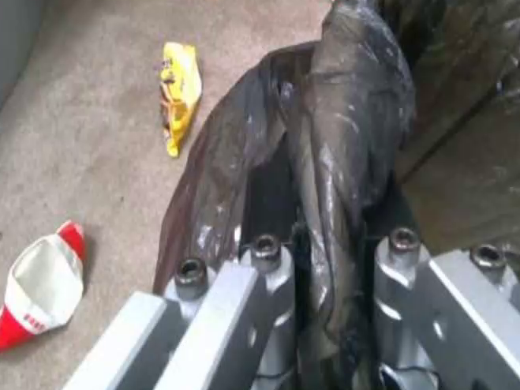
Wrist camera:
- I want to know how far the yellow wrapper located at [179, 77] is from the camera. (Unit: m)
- 0.803 metres from the camera.
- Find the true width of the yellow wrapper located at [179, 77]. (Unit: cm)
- I'd say 7.7 centimetres.
